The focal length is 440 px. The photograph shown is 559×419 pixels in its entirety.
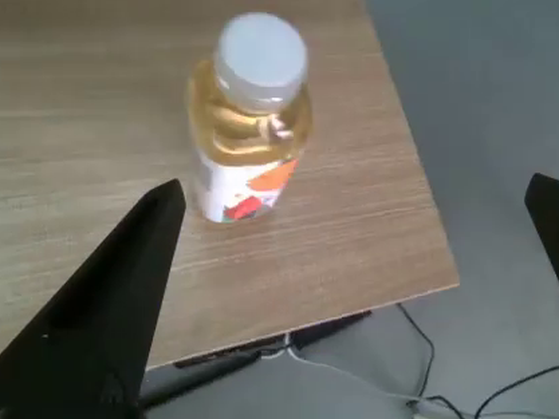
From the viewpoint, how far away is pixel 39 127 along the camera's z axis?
1.104ft

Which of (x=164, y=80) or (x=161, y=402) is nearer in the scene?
(x=164, y=80)

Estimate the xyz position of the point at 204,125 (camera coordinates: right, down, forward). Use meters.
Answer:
(-0.035, -0.040, 0.211)

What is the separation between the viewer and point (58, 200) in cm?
32.3

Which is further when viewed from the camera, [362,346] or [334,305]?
[362,346]

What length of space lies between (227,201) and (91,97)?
156 millimetres

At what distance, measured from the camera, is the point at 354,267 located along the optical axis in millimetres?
349

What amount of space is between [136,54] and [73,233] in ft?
0.52

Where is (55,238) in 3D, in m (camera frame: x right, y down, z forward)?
(-0.153, 0.020, 0.314)

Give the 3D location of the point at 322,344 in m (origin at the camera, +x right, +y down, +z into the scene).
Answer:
(0.105, 0.328, 1.047)

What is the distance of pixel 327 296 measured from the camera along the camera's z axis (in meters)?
0.34

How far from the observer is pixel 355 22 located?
431 mm

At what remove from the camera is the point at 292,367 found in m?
1.02

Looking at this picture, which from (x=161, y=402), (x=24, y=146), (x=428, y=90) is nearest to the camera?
(x=24, y=146)

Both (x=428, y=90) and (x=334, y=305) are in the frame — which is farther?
(x=428, y=90)

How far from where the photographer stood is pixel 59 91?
0.35 meters

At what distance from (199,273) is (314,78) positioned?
204mm

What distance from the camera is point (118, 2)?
1.265 ft

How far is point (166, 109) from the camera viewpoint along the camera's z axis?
361 mm

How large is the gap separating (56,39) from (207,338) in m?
0.26

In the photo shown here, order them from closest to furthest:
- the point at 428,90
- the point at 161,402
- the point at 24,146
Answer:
the point at 24,146 → the point at 161,402 → the point at 428,90

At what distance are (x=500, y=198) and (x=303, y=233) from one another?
1.18m

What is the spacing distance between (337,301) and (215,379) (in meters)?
0.74
